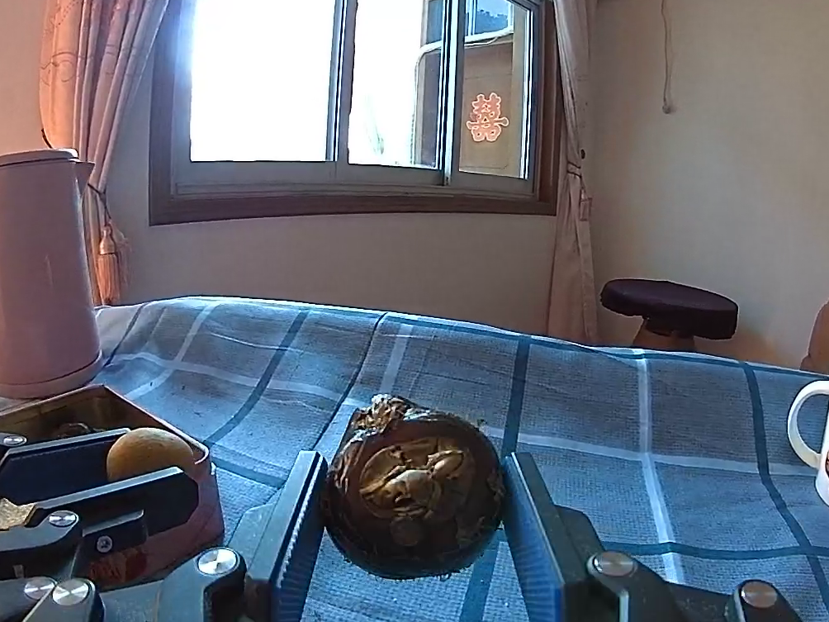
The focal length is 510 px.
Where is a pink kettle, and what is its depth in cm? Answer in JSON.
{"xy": [30, 325], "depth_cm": 37.8}
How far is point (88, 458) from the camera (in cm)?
14.0
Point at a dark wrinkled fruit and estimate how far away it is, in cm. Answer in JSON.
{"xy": [415, 489], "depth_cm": 10.1}
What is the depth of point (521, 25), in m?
2.06
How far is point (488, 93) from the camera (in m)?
2.06
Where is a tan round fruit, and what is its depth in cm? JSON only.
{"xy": [140, 452], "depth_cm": 13.9}
